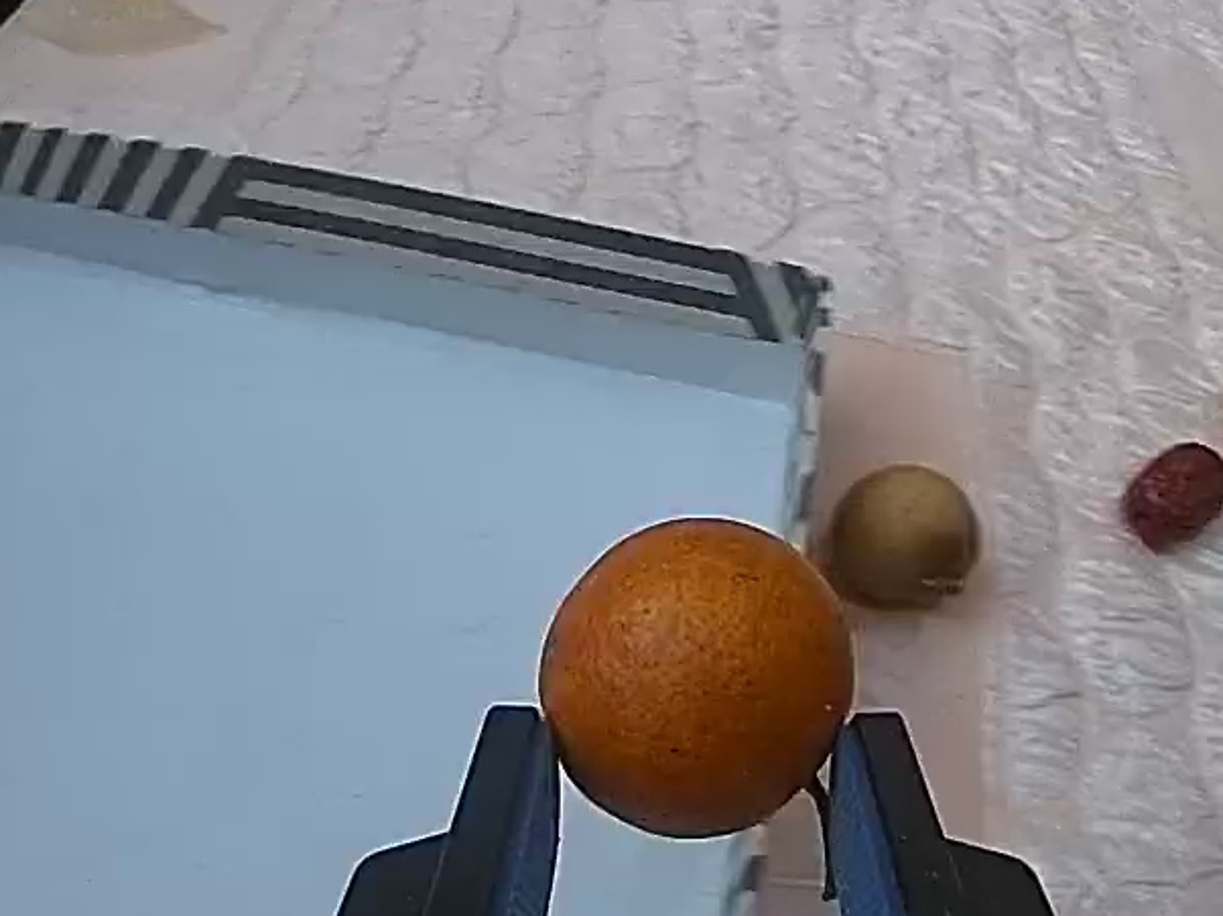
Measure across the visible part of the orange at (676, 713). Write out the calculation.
Real span ≈ 3.3 cm
Edges: (618, 819), (776, 535)
Span in the image = √((776 − 618)² + (819 − 535)²) = 325 px
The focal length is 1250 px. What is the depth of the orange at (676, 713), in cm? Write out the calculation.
Depth = focal length × real span / span in the image = 1250 × 3.3 / 325 = 12.7 cm
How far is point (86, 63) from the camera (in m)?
0.323
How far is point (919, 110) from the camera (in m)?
0.357
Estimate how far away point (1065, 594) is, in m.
0.248
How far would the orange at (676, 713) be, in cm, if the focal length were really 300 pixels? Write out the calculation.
Depth = focal length × real span / span in the image = 300 × 3.3 / 325 = 3.0 cm
